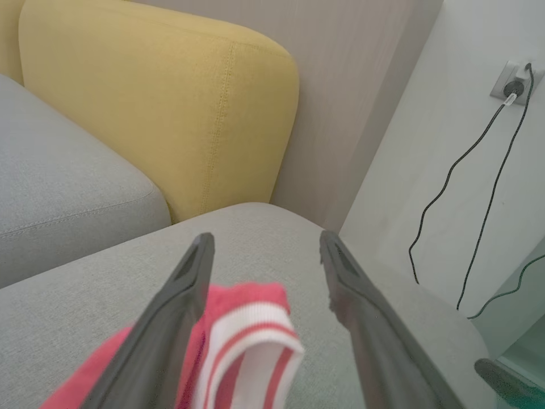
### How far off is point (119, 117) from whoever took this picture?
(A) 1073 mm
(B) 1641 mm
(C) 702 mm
C

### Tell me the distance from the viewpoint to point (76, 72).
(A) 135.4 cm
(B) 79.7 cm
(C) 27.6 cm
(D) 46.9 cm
B

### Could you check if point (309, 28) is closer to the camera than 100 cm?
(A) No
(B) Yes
B

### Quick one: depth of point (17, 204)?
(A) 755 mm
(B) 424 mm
B

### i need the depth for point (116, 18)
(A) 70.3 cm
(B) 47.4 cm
A

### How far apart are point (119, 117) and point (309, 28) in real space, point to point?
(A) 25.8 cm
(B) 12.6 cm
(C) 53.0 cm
C

